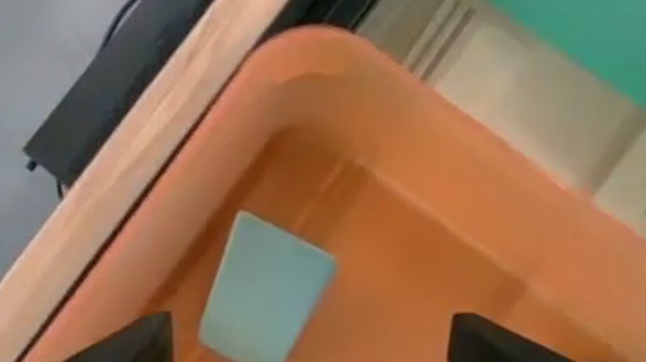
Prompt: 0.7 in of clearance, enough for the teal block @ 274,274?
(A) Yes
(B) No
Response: (B)

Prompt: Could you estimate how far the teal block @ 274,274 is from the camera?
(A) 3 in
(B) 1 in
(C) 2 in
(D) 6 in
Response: (D)

